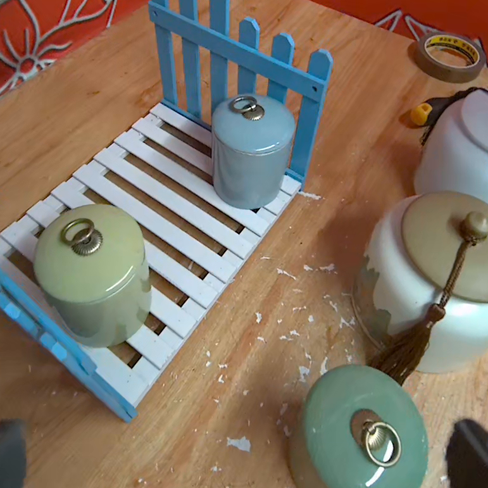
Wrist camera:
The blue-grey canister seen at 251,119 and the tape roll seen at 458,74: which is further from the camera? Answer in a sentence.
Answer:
Of the pair the blue-grey canister seen at 251,119 and the tape roll seen at 458,74, the one farther out is the tape roll.
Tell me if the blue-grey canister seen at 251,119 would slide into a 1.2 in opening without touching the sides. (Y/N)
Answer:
N
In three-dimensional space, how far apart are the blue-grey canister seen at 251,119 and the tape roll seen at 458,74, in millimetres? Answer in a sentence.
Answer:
The blue-grey canister seen at 251,119 and the tape roll seen at 458,74 are 404 mm apart.
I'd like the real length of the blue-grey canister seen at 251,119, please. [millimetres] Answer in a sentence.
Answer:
Measured end to end, the blue-grey canister seen at 251,119 is approximately 109 mm.
